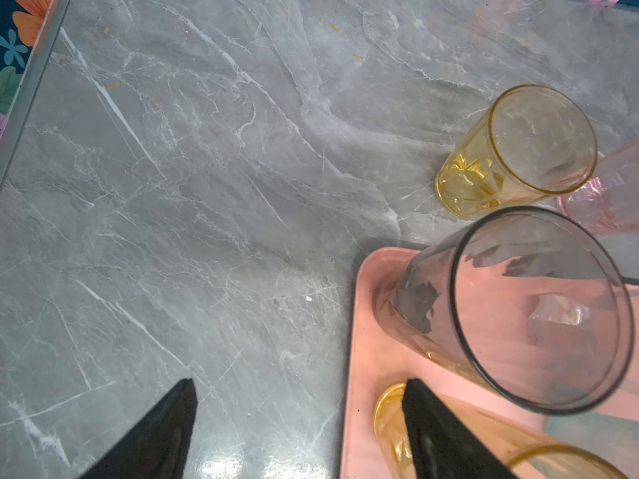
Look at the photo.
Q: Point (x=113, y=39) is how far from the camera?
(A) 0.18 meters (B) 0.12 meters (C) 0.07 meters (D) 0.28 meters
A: D
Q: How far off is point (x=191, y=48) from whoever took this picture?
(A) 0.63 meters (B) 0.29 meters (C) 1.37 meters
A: B
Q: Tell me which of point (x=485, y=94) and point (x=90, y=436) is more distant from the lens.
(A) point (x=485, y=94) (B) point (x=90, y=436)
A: A
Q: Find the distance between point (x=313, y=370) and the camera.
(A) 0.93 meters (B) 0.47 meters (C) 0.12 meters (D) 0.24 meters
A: D
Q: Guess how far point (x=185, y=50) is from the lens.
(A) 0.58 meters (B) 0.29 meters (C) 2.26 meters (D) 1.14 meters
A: B
